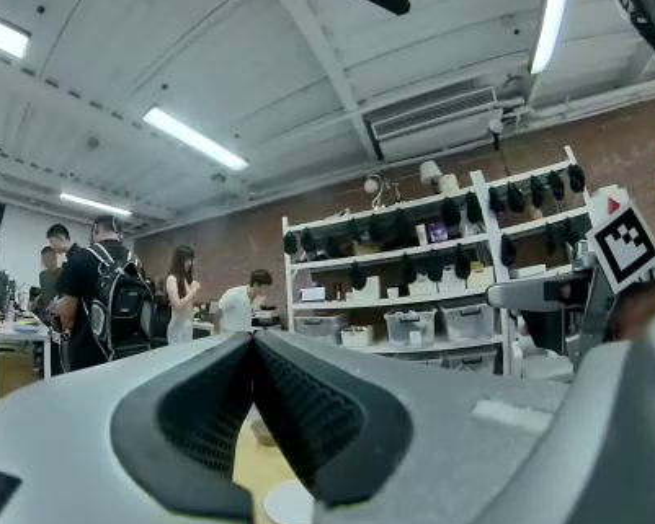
Please report the distance between the lens and the spot at (258,110). Roughly is fine. Use a full sentence.

The z-distance from the camera to the spot at (258,110) is 2.1 m.

Please tell me whether the spot at (314,126) or the spot at (294,288) is farther from the camera. Use a full sentence.

Of the pair the spot at (314,126) and the spot at (294,288), the one farther out is the spot at (294,288).

Can you tell me whether the spot at (391,90) or the spot at (391,44) is closer to the camera? Use a full sentence.

Out of the spot at (391,90) and the spot at (391,44), closest to the camera is the spot at (391,44).

Tell me how far into the scene the spot at (97,84) sits, measured from the camera. Roughly is fine. Use a full sentence.

The spot at (97,84) has a depth from the camera of 1.1 m.

Give me the range from the camera to the spot at (182,328). Roughly is fine. Use a full sentence.

Seen from the camera, the spot at (182,328) lies at a depth of 2.0 m.

